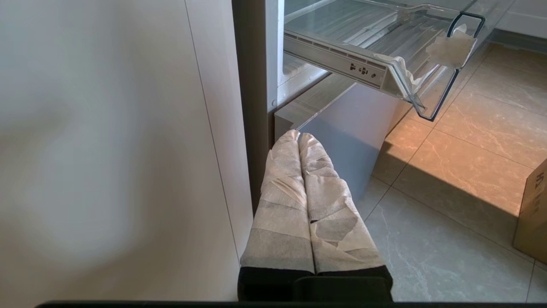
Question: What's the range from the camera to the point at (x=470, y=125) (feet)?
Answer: 5.3

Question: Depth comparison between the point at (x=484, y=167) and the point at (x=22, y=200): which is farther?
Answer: point at (x=484, y=167)

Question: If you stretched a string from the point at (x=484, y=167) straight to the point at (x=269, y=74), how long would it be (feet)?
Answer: 4.8

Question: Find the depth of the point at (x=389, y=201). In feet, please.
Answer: 4.1

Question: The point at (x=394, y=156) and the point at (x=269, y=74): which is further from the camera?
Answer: point at (x=394, y=156)

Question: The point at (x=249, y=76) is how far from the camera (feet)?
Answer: 1.4

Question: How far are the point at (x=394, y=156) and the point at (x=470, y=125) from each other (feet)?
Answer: 1.9

